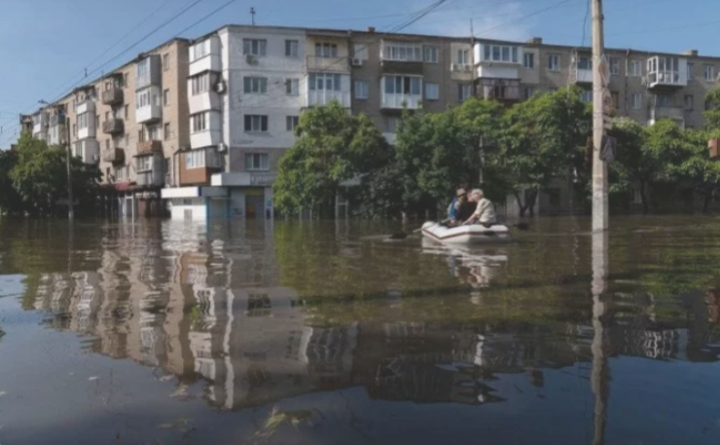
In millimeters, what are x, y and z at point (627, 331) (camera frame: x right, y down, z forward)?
(2546, 1039, 6262)

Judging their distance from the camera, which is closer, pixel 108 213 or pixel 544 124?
pixel 544 124

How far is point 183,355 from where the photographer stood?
551 centimetres

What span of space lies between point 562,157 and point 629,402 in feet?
150

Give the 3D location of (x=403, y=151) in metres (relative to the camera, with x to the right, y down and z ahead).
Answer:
(2.87, -4.71, 43.53)

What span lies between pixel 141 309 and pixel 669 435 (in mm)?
6081

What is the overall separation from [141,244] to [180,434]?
18.0 meters

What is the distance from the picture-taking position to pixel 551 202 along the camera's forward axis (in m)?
60.4

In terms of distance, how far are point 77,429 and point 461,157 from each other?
1618 inches

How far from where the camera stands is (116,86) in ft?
226

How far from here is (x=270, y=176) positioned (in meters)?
54.2

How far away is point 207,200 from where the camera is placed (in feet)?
180

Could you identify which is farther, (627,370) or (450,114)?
(450,114)

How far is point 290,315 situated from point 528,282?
4.28 m

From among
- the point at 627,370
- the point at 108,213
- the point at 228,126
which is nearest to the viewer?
the point at 627,370

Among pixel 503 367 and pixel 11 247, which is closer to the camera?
pixel 503 367

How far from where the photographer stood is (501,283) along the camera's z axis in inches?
390

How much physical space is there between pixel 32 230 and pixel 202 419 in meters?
32.9

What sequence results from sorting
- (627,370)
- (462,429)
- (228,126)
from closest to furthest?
(462,429), (627,370), (228,126)

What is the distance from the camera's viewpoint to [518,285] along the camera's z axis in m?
9.66

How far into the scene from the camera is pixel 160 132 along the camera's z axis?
2450 inches

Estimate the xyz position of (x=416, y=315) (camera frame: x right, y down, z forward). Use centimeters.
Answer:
(63, 102, 724)

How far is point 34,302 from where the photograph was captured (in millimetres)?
8656
